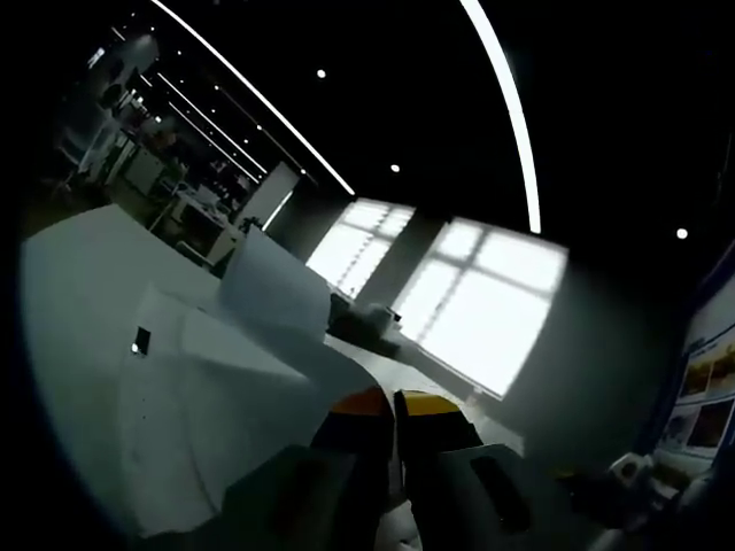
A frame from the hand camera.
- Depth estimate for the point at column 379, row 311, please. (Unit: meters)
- 2.595 m
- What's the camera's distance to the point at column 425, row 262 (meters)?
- 3.238 m
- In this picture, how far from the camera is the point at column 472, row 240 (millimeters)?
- 3023 mm
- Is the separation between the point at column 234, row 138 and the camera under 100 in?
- no
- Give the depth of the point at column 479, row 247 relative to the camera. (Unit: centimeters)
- 292.5 cm
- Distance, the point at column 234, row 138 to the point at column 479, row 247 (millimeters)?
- 5675 mm
